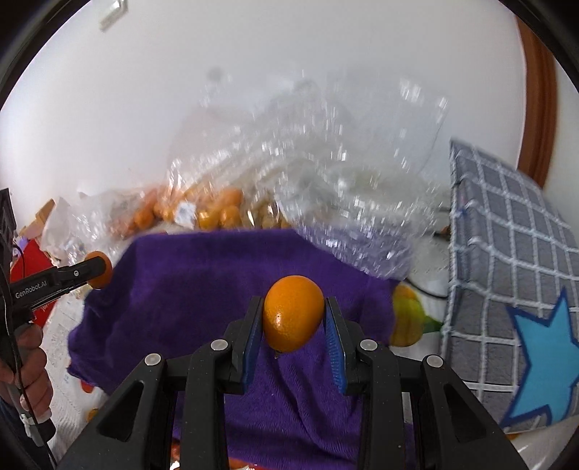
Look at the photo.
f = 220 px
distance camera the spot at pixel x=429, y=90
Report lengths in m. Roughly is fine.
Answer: I'd estimate 0.24 m.
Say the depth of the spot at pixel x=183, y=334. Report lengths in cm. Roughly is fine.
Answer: Its depth is about 19 cm.
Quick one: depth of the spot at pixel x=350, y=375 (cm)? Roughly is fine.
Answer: It's about 7 cm away.
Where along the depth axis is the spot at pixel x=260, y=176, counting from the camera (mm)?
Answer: Around 290 mm.
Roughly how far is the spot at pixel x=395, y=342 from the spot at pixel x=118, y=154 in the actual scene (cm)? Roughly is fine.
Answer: Around 62 cm.
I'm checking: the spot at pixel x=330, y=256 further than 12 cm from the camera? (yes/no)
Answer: Yes.
